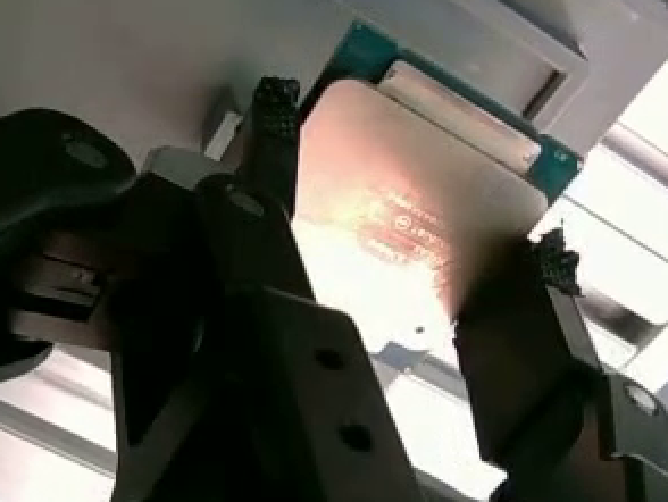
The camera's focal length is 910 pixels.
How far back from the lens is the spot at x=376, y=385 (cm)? Depth: 8.7 centimeters.
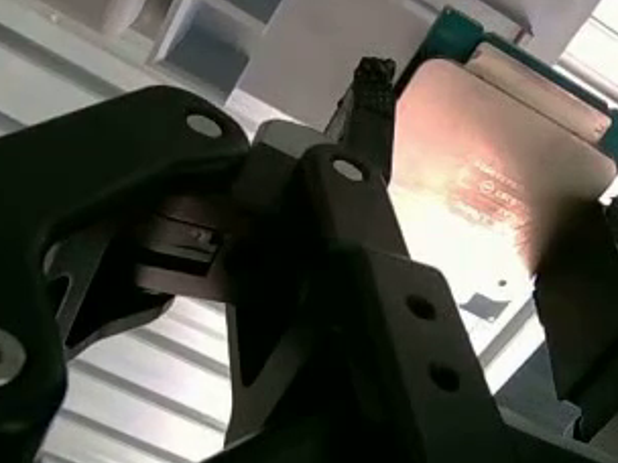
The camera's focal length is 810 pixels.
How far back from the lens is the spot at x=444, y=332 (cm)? Depth: 8.3 centimeters.
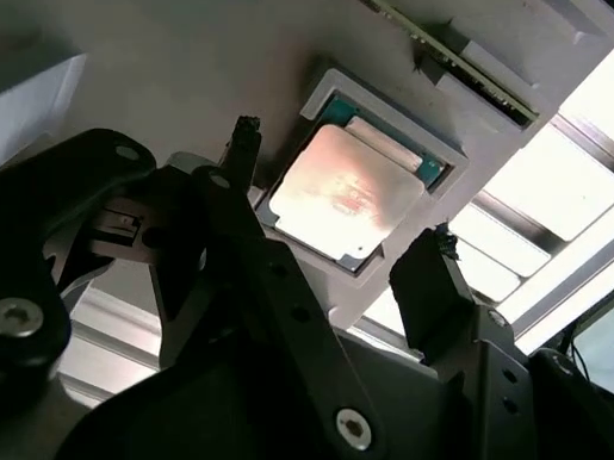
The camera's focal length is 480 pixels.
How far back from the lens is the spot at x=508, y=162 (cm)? Depth: 17.9 centimeters.
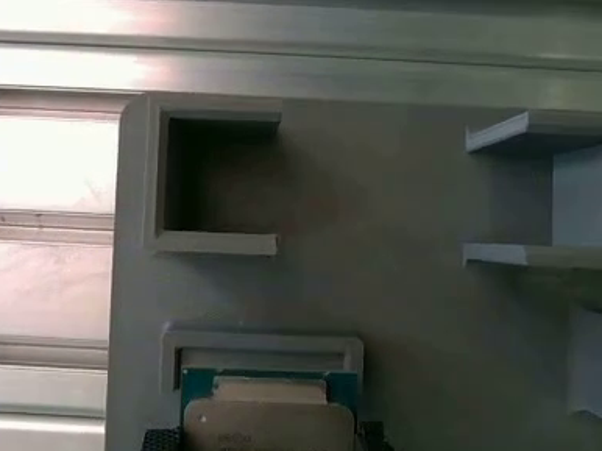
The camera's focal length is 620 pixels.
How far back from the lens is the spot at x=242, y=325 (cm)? Depth: 18.9 centimeters.
